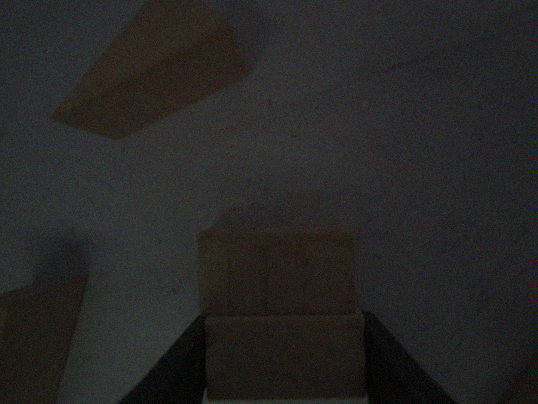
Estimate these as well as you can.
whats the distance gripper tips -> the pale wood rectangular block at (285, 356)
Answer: 1.6cm.
